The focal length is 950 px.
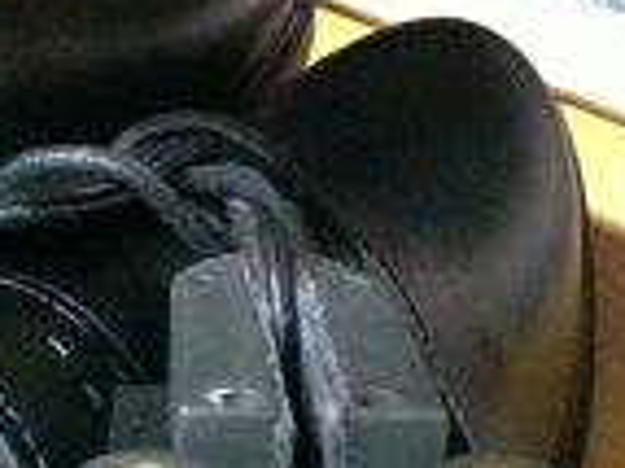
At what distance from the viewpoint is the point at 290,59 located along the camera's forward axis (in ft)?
0.84

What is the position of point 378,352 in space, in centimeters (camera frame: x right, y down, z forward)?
(0.5, 1.0, 8.3)

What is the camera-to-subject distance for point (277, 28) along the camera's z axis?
0.819 ft

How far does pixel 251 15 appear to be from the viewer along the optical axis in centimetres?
24.1

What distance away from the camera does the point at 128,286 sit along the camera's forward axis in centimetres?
12.5

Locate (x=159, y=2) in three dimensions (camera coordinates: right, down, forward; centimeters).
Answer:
(-3.7, -5.5, 22.4)

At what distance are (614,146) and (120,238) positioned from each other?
20.4 centimetres

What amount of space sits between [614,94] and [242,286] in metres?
0.25

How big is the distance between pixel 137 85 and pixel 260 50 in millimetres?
42

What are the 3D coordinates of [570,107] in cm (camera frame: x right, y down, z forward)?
(7.9, -3.9, 31.2)

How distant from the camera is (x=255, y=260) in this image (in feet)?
0.33

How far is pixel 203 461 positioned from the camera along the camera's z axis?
74 millimetres

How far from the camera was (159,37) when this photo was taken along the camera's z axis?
219mm

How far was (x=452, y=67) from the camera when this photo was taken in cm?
21.6

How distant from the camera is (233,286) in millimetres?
95

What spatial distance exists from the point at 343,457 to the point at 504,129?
0.443ft
